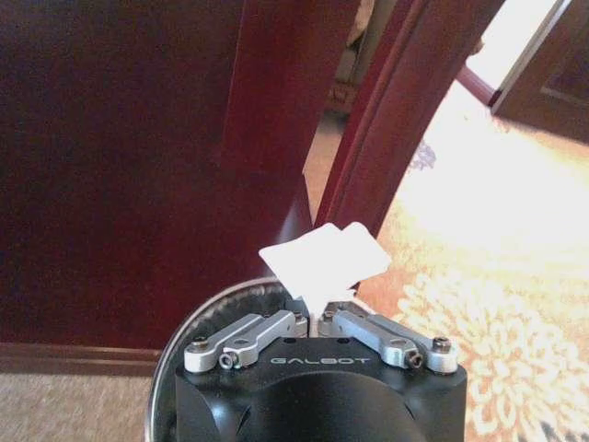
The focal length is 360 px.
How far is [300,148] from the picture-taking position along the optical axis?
29.59 inches

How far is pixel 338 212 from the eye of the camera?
379 mm

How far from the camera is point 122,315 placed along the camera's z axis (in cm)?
48.9

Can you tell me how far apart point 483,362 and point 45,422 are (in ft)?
2.247

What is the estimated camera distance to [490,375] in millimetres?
635

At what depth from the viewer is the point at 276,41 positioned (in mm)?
605

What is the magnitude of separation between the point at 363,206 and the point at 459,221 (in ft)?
2.329

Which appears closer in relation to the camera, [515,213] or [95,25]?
[95,25]

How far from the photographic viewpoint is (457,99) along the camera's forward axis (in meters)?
1.781

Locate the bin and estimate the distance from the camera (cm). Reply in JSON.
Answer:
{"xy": [198, 318], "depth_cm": 29.1}

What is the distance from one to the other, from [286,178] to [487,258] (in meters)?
0.539

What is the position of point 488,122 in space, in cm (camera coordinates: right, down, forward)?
(90.3, -45.9, 163.6)

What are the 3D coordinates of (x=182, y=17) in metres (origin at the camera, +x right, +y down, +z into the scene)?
(-0.171, -0.326, 0.565)

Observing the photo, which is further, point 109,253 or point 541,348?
point 541,348

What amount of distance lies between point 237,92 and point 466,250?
0.658 meters

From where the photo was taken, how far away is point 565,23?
146.4cm

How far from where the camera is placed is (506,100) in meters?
1.684
